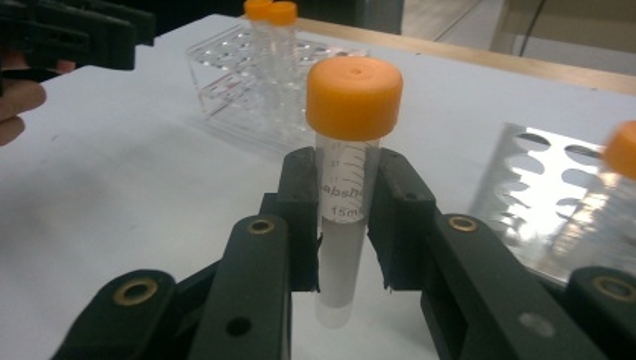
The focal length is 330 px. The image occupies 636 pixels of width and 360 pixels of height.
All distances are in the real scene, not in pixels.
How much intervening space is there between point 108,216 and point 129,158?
0.238 ft

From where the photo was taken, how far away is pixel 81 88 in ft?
1.38

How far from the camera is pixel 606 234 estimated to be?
0.11 m

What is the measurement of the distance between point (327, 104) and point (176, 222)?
225 millimetres

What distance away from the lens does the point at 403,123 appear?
329mm

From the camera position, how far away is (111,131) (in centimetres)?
34.8

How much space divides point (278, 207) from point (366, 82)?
34mm

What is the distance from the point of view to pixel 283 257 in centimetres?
6.3

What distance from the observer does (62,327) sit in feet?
0.65

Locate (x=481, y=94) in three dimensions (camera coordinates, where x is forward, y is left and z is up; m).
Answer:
(0.361, -0.180, 0.094)

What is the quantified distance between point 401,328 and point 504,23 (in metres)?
1.55

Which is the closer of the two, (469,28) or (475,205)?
(475,205)

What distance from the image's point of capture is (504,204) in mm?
153

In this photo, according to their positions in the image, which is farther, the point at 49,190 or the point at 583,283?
the point at 49,190

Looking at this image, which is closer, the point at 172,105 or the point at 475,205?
the point at 475,205

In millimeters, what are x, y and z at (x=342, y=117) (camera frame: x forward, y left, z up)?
(62, -5, 12)

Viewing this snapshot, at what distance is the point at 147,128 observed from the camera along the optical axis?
0.35 metres

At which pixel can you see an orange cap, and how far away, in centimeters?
(354,102), 6.0 centimeters
